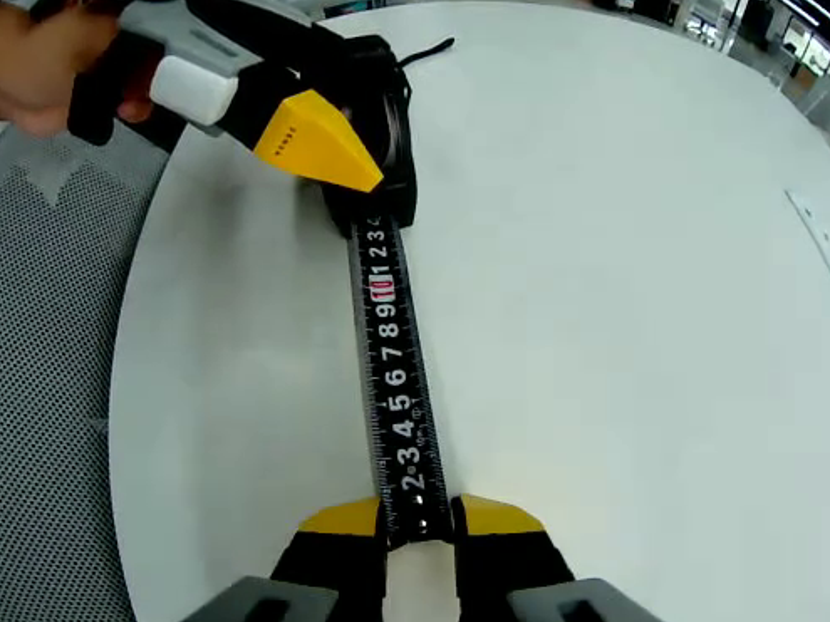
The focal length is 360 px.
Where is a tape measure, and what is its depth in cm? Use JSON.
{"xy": [406, 456], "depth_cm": 11.9}
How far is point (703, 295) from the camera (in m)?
0.15
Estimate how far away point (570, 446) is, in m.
0.13
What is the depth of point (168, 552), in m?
0.12
